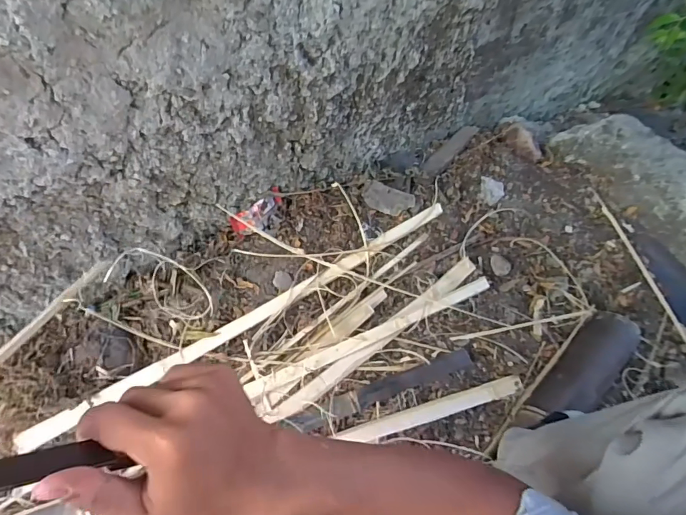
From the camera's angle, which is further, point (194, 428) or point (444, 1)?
point (444, 1)

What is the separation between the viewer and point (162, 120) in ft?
2.023

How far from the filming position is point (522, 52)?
1.036 meters

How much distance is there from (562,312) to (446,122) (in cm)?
50.4

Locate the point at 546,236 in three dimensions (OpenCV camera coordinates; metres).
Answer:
(0.440, -0.049, 0.970)

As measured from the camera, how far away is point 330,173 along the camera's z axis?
93.4cm

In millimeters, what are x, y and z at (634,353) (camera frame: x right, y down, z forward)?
(550, 180, 874)

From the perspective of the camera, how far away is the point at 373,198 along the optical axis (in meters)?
0.935

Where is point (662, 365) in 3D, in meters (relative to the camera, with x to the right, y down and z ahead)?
(0.602, 0.201, 0.877)

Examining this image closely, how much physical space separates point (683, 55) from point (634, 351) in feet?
4.439

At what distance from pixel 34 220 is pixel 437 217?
746mm

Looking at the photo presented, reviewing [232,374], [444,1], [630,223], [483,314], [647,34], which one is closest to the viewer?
[232,374]

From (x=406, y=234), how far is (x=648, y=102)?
1.358m

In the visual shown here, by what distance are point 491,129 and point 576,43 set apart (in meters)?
0.340

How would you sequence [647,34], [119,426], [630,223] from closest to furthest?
[119,426] → [630,223] → [647,34]

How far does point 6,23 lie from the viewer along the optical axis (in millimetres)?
416

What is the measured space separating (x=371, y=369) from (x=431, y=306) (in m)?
0.169

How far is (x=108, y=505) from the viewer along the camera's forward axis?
0.231 metres

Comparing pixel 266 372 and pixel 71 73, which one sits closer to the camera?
pixel 71 73

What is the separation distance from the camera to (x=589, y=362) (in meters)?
0.807

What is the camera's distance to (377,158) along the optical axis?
0.990m

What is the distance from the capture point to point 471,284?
34.97 inches
